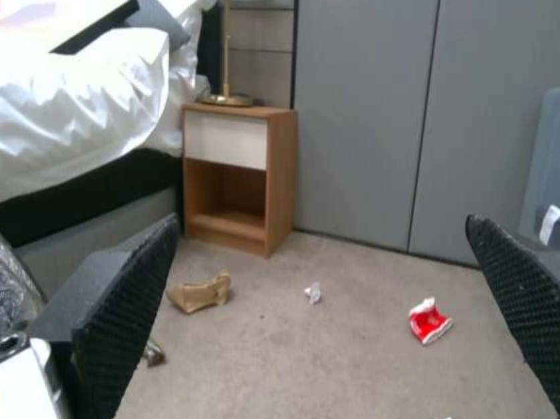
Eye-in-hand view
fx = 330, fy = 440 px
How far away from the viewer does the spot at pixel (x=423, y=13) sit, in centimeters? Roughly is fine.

I'd say 115 cm.

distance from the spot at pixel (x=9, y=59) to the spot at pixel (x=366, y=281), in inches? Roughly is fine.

Best guess: 43 in.

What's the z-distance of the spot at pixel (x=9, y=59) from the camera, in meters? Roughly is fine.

Estimated at 0.73 m.

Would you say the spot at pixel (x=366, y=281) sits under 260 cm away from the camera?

yes

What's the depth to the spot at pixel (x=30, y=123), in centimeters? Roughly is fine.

73 cm or so.

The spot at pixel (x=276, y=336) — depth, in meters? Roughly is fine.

The depth is 0.87 m.

